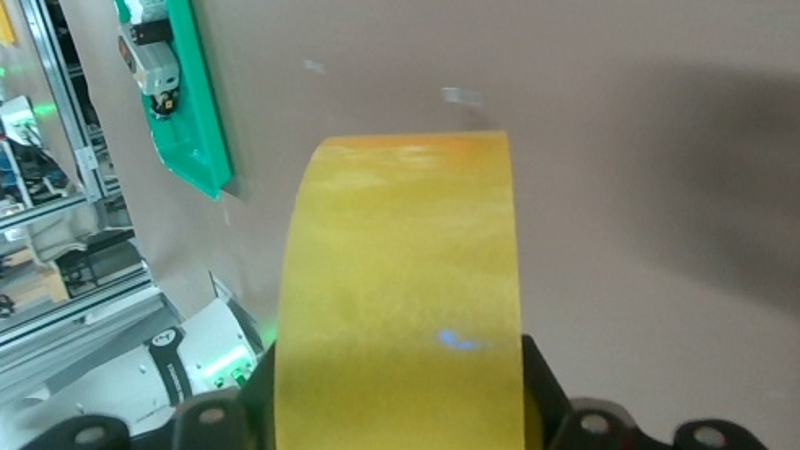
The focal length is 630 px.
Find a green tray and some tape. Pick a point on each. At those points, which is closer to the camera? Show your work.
Green tray: pixel (208, 164), depth ≈ 87.8 cm
Tape: pixel (399, 384), depth ≈ 11.7 cm
Compare the depths: 11.7 < 87.8
Answer: tape
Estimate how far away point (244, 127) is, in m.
0.796
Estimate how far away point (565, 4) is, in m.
0.356
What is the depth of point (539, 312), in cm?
46.3
